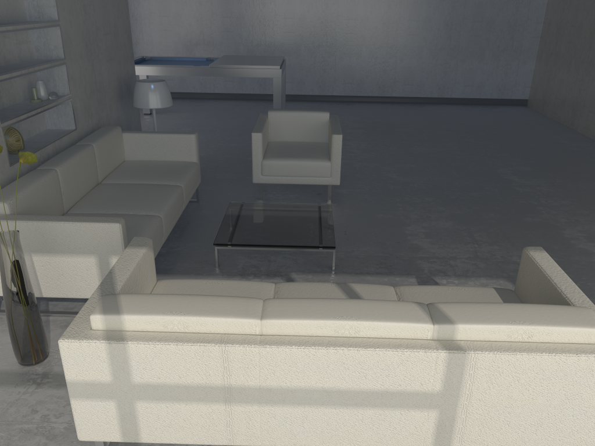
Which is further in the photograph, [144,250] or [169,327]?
[144,250]

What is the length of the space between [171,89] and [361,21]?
334 cm

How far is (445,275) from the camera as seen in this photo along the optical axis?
3.30 meters

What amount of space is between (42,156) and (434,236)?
9.14 feet

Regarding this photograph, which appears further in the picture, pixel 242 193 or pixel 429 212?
pixel 242 193

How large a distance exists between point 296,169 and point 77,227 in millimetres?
2139

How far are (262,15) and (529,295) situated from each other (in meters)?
7.17

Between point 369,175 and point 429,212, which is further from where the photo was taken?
point 369,175

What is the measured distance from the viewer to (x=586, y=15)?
22.6ft

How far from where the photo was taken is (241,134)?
6603mm

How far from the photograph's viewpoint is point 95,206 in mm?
3290

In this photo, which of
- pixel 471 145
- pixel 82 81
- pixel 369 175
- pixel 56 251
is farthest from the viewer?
pixel 471 145

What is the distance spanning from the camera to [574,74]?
7.16 metres

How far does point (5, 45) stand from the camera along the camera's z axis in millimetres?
3298

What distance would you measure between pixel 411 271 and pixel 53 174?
2287 millimetres

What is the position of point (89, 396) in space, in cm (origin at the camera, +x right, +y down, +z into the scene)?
(-71, 59, 176)

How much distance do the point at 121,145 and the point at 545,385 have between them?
3.51 m

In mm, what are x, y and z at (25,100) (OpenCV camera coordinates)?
(-1870, -840, 3539)

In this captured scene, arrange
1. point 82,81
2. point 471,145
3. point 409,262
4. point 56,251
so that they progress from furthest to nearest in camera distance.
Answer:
point 471,145 > point 82,81 > point 409,262 > point 56,251

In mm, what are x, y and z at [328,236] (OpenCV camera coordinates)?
(199, 89, 3368)

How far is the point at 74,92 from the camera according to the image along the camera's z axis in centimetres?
382

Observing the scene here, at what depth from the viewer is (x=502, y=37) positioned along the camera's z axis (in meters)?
8.28

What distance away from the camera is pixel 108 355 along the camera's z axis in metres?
1.68
